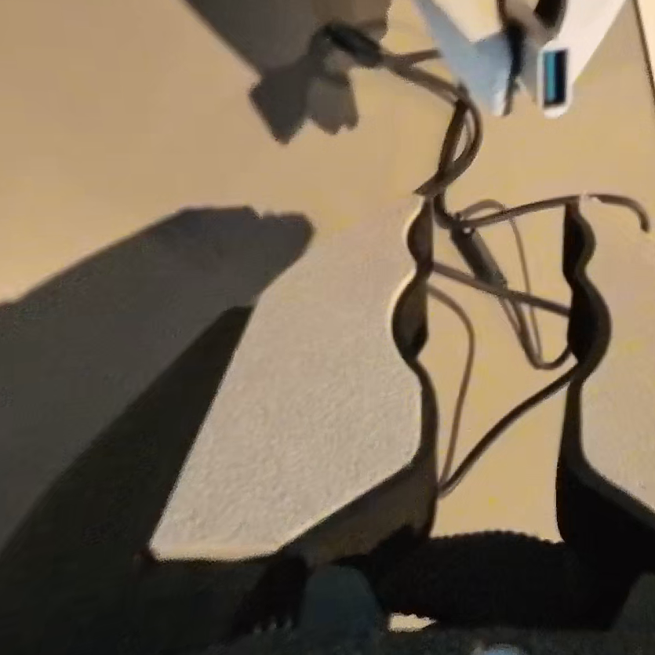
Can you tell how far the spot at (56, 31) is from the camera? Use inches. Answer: Maybe 6.0 in.
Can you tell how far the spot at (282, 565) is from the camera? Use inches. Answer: Maybe 2.7 in.
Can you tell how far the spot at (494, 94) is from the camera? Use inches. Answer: Maybe 5.9 in.
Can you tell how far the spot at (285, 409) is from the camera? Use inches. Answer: Maybe 3.3 in.
